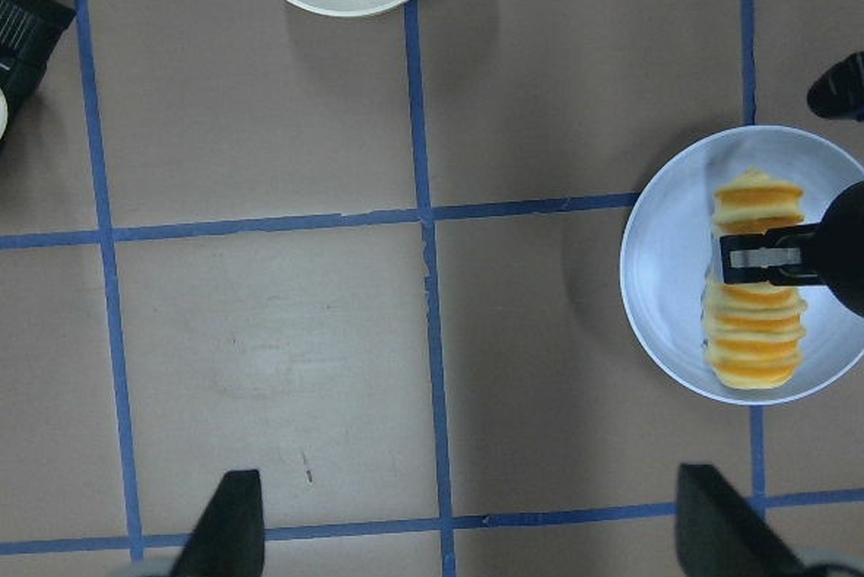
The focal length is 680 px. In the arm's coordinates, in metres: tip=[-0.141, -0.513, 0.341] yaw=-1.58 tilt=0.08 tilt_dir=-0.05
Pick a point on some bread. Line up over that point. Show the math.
Bread: pixel (753, 329)
Where the gripper would land: (431, 298)
Offset right in the picture ≈ 0.224 m
Offset up in the picture ≈ -0.021 m
Picture right, in the arm's axes = (cos(yaw), sin(yaw)) = (cos(-1.58), sin(-1.58)) = (-0.009, -1.000)
Picture up, in the arm's axes = (-sin(yaw), cos(yaw)) = (1.000, -0.009)
Move = offset right · picture right + offset up · picture up = 0.224 · (-0.009, -1.000) + (-0.021) · (1.000, -0.009) = (-0.023, -0.224) m
Goal = tip + move = (-0.141, -0.513) + (-0.023, -0.224) = (-0.164, -0.737) m
Distance to move = √((-0.023)² + (-0.224)²) = 0.225 m
Lined up before moving (within 0.02 m)? 0.225 ≥ 0.02, so no
